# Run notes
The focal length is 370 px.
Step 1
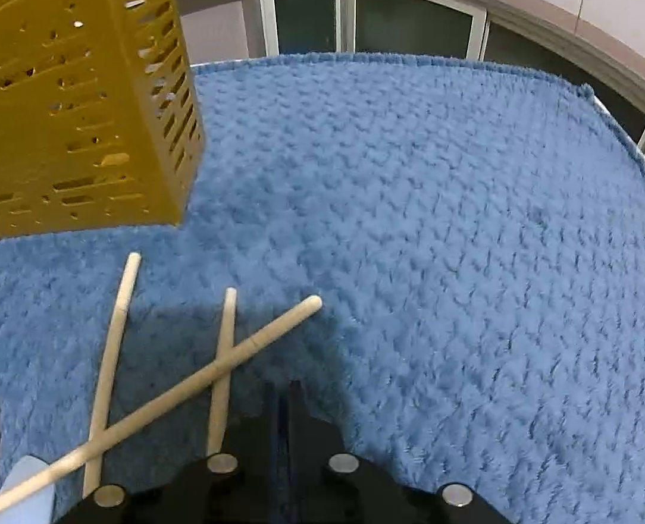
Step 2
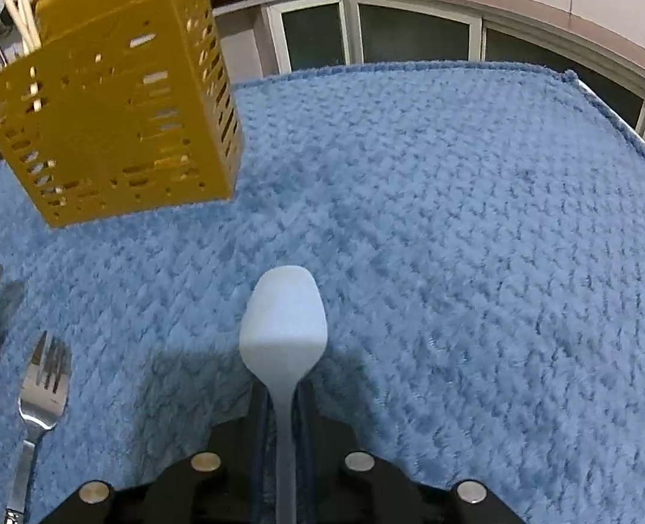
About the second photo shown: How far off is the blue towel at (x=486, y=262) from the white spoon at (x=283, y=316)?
Taking depth into account, the white spoon at (x=283, y=316) and the blue towel at (x=486, y=262) are 10 cm apart.

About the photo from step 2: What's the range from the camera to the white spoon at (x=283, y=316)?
The white spoon at (x=283, y=316) sits 13 cm from the camera.

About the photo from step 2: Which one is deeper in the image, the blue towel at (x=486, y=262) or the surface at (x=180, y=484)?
Between the blue towel at (x=486, y=262) and the surface at (x=180, y=484), the one that lies farther from the camera is the blue towel at (x=486, y=262).

